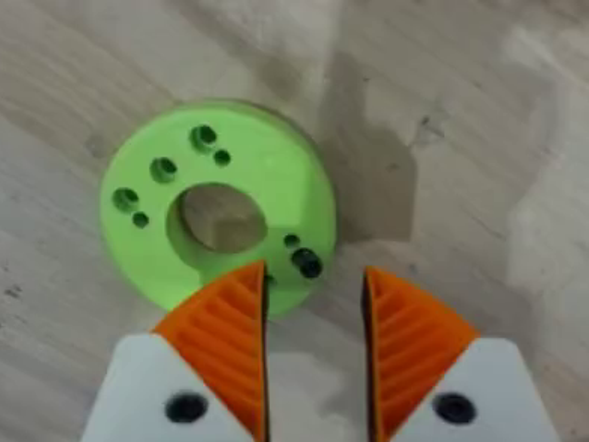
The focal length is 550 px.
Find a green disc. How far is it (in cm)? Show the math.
Position in the image: (214, 142)
Edge pixels: (101, 199), (334, 212)
Apparent span = √((334 - 101)² + (212 - 199)²) = 233 px
Actual span ≈ 8.5 cm
Depth = focal length × actual span / apparent span = 550 × 8.5 / 233 = 20.1 cm
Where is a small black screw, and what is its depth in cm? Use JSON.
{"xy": [455, 409], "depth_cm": 13.8}
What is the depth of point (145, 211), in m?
0.20
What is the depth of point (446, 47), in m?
0.19
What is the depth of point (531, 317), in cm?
24.0
